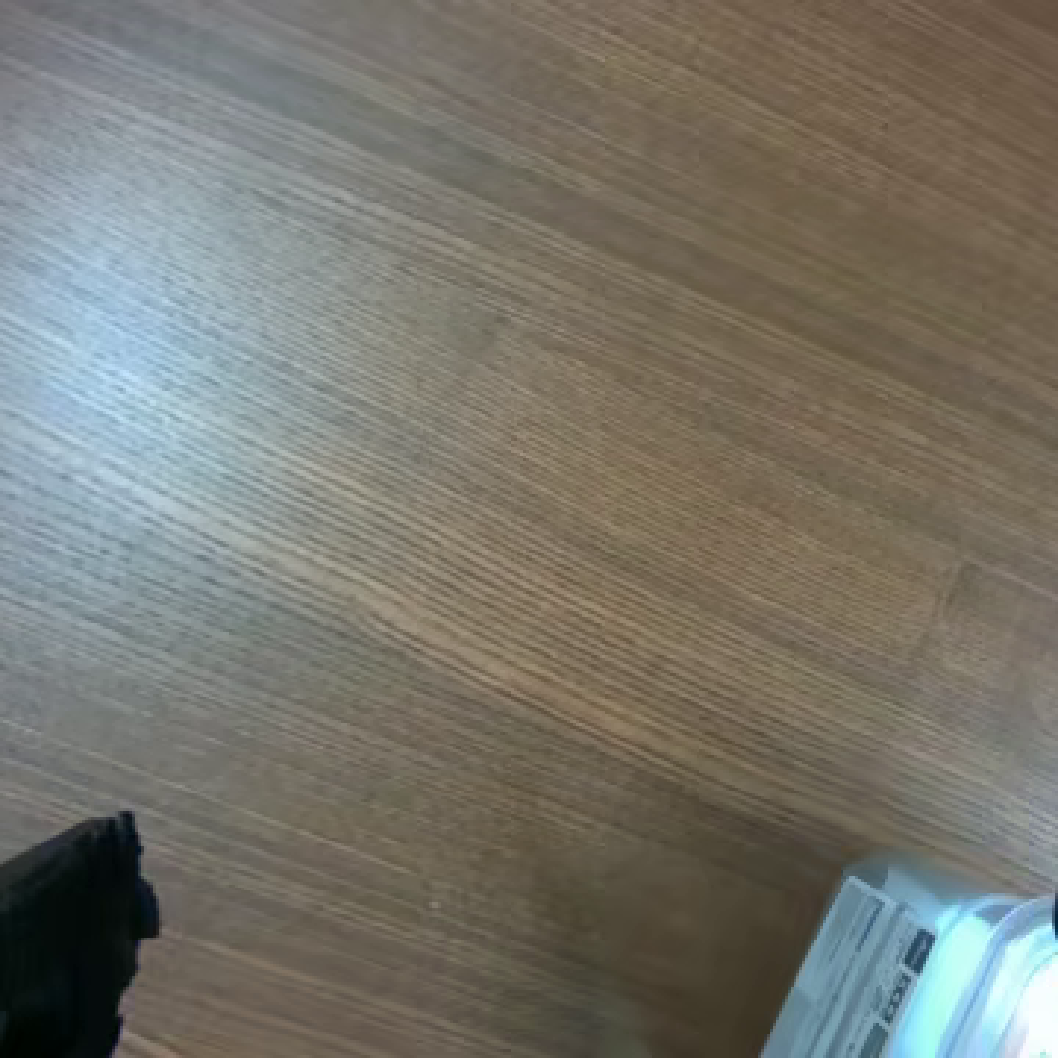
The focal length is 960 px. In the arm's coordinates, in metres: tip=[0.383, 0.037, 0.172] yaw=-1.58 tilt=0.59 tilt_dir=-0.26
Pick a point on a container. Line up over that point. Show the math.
Container: at (936, 980)
Where the gripper would land: (499, 720)
Offset right in the picture ≈ 0.094 m
Offset up in the picture ≈ -0.051 m
Picture right, in the arm's axes = (cos(yaw), sin(yaw)) = (cos(-1.58), sin(-1.58)) = (-0.009, -1.000)
Picture up, in the arm's axes = (-sin(yaw), cos(yaw)) = (1.000, -0.009)
Move = offset right × picture right + offset up × picture up = 0.094 × (-0.009, -1.000) + (-0.051) × (1.000, -0.009) = (-0.052, -0.094) m
Target = tip + move = (0.383, 0.037) + (-0.052, -0.094) = (0.331, -0.057) m
Length of the move = √((-0.052)² + (-0.094)²) = 0.107 m
Lined up before moving (within 0.02 m)? 0.107 ≥ 0.02, so no
